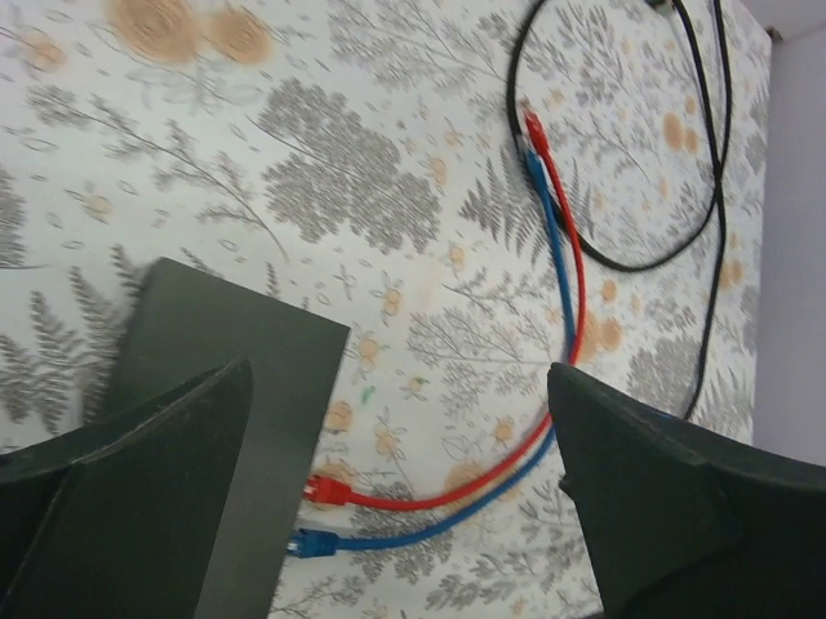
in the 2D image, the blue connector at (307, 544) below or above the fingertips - Below
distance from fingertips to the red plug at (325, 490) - 14.7 centimeters
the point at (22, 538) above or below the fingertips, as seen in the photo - Below
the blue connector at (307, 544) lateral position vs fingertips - Left by 4.8 centimeters
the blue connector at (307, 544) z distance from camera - 26.1 centimeters
